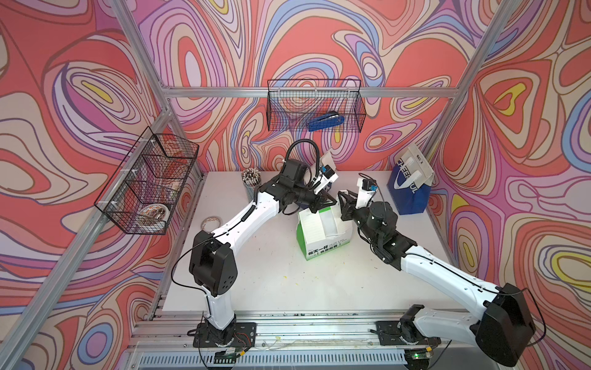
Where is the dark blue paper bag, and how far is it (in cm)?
(409, 182), 94.4 cm
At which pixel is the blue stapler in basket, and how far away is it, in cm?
(333, 118), 90.4 cm
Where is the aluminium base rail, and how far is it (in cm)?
(284, 340), 74.3 cm
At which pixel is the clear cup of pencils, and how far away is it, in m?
(251, 177), 0.956 m
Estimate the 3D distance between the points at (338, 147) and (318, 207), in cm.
52.9
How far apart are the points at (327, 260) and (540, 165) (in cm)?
70.7
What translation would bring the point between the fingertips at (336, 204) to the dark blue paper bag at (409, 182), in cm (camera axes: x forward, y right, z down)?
17.7, 33.6, -8.3
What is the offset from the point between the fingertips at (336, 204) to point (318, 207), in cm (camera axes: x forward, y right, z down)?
-3.8, -6.5, 0.8
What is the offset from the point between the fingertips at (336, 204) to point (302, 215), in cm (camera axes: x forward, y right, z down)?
-1.3, -11.6, 3.7
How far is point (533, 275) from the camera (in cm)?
63.8
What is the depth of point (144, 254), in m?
0.830
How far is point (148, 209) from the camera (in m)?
0.726
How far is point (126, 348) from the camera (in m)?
0.729
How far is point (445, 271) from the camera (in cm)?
49.1
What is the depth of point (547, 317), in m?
0.607
